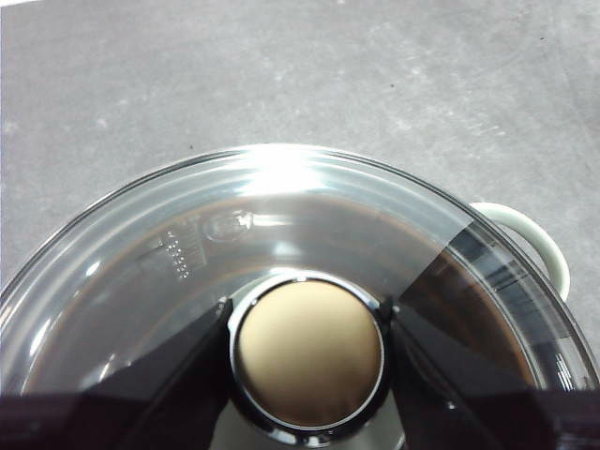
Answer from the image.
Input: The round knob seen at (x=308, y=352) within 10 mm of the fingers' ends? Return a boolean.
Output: False
